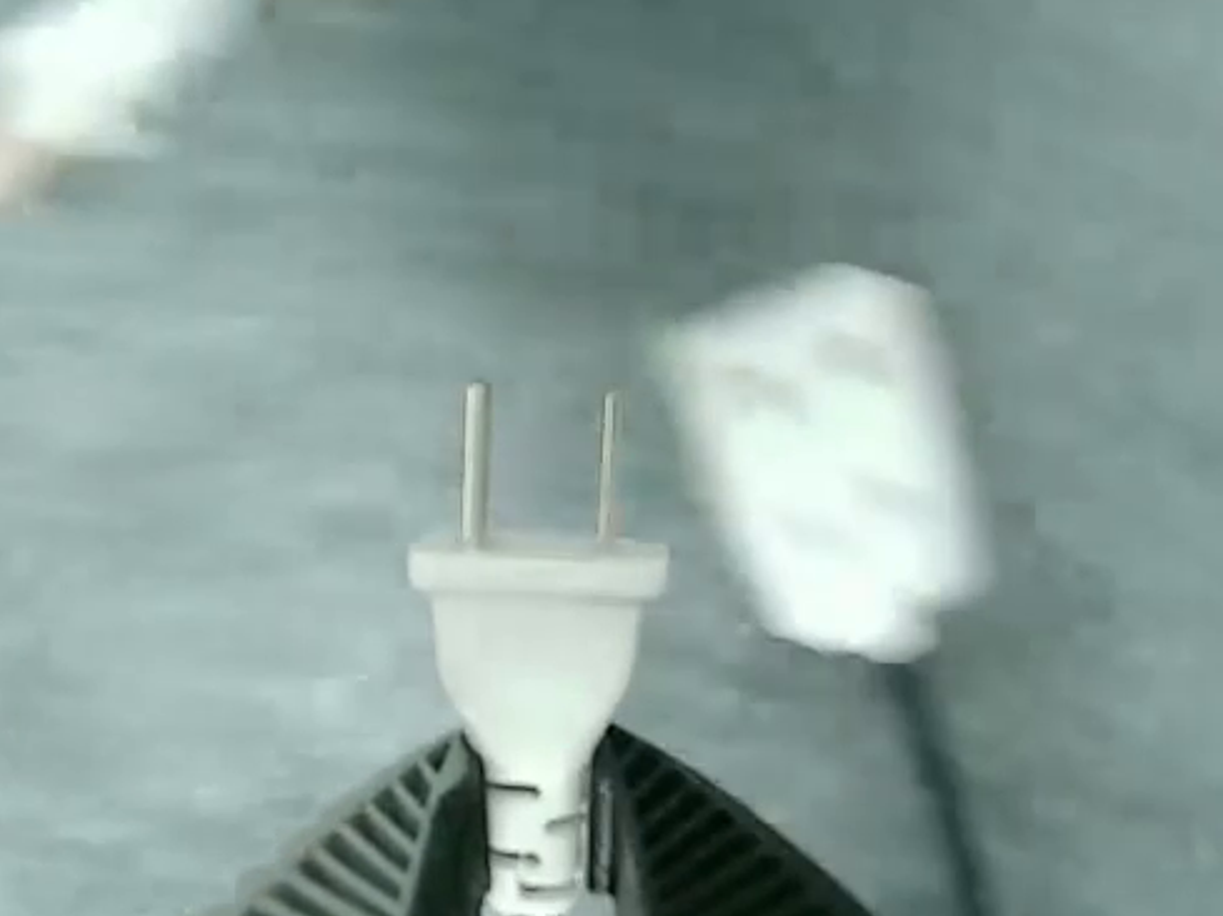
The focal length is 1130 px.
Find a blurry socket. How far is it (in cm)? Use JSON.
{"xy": [824, 461], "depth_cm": 15.4}
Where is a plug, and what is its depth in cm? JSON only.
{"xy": [538, 621], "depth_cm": 11.4}
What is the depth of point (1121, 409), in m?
0.17
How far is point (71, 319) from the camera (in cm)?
16.0
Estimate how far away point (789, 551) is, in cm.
16.0
